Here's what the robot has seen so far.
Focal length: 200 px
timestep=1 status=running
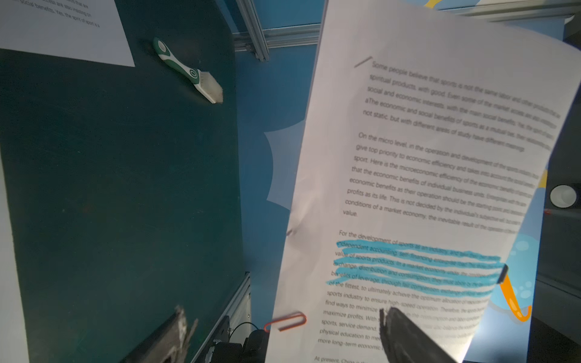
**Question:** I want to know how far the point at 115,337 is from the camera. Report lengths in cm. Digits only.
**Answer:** 22.8

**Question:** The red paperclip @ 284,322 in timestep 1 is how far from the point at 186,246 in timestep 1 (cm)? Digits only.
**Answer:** 27.0

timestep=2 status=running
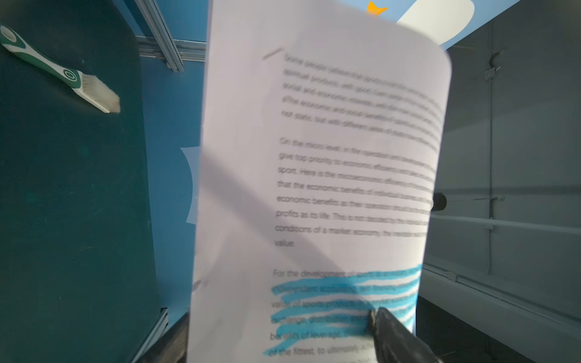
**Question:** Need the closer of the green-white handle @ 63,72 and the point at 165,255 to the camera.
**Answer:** green-white handle @ 63,72

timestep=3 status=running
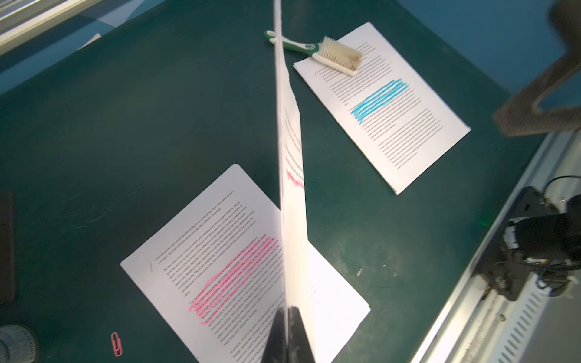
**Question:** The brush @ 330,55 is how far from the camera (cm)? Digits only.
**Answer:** 38.0

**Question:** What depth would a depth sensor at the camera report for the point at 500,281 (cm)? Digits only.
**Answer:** 31.9

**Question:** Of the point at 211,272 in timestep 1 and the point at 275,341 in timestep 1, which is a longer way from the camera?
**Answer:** point at 211,272 in timestep 1

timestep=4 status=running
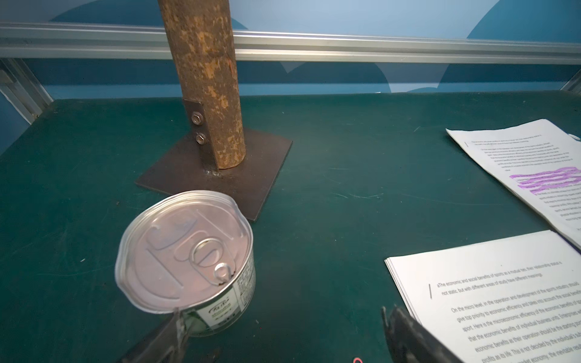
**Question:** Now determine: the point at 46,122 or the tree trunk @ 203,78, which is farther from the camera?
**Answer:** point at 46,122

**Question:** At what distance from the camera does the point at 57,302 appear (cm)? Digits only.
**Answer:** 14.9

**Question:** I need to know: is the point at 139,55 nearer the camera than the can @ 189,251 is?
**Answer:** no

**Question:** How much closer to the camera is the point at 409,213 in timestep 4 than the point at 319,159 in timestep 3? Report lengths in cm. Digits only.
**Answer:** 12.3

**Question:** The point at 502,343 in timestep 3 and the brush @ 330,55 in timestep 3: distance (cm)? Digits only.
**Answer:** 52.7

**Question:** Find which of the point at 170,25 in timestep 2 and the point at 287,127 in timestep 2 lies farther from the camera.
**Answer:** point at 170,25 in timestep 2

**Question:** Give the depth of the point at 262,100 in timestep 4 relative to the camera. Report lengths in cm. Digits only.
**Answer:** 36.2

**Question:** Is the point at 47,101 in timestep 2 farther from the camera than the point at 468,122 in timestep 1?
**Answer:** yes

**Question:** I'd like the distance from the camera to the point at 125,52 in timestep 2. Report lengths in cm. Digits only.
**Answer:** 45.5

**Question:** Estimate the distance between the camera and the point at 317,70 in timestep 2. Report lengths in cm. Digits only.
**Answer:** 7.8

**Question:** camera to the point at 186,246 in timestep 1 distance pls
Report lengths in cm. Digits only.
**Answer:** 35.8

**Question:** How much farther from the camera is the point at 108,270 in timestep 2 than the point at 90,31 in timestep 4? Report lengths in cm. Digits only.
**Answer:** 11.8

